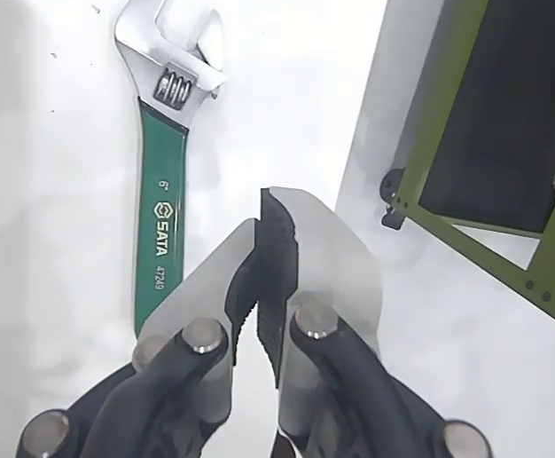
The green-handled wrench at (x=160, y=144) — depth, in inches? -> 6.4 in
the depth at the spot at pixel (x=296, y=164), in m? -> 0.186 m
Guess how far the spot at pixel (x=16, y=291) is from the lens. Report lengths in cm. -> 18.4 cm
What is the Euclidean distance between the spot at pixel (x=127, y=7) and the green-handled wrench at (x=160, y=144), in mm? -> 49 mm
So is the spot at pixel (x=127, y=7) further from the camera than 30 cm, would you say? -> Nope
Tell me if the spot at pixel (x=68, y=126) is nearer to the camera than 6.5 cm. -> Nope
